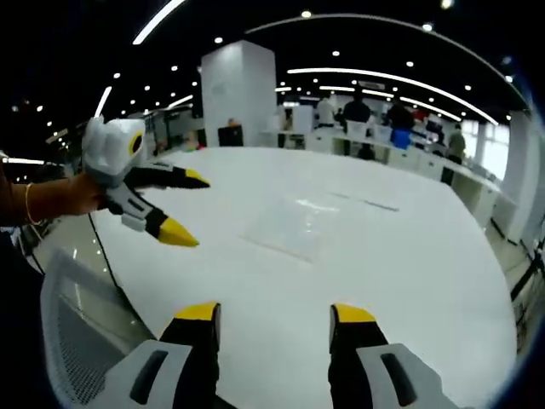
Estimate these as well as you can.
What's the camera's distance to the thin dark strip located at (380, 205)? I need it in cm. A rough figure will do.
50 cm
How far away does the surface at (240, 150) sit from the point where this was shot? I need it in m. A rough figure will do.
1.26 m
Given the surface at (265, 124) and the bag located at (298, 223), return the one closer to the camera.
The bag located at (298, 223)
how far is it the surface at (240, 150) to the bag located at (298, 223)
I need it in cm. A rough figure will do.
102 cm
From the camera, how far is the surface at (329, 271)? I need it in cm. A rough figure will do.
30 cm
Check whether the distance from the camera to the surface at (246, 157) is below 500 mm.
No
